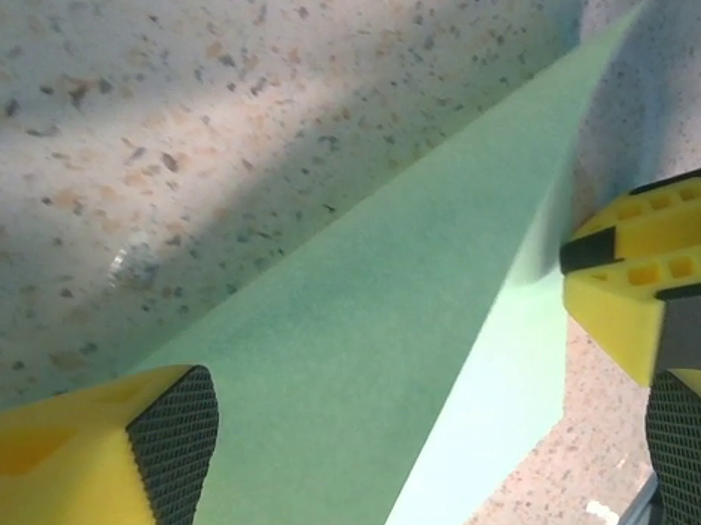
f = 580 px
In the photo, does the paper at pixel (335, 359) appear to the left of the hand? Yes or no?
Yes.
Quick check: fingertips to the paper, along the approach axis, how far? Round it.
4 cm.
